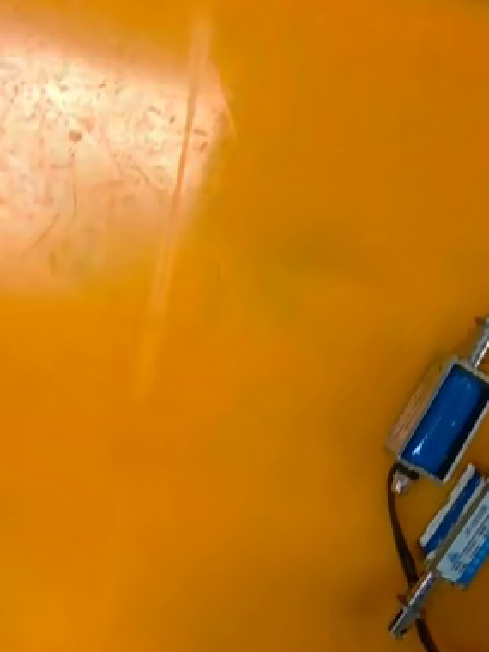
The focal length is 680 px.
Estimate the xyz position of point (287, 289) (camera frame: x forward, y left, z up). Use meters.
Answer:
(0.179, -0.011, 0.009)

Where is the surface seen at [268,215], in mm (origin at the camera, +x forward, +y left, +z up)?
(178, -6, 28)

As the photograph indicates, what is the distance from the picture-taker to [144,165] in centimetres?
17.8

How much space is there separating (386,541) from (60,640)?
0.324ft

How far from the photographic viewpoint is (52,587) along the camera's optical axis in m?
0.19

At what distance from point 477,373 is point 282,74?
8.9 centimetres

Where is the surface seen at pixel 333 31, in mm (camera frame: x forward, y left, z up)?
(173, -22, 72)

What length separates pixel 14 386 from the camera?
0.18 meters

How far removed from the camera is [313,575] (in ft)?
0.61

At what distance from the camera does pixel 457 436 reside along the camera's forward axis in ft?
0.54

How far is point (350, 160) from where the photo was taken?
0.18 metres

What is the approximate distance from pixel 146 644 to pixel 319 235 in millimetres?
126

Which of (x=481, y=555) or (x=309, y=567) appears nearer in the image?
(x=481, y=555)

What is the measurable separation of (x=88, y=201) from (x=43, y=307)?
3.0 cm

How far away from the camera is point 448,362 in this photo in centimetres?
16.4

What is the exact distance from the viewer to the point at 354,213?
177mm

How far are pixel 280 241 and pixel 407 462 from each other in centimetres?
6.5

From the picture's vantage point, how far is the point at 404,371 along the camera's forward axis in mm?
180

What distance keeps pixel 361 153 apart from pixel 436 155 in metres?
0.02
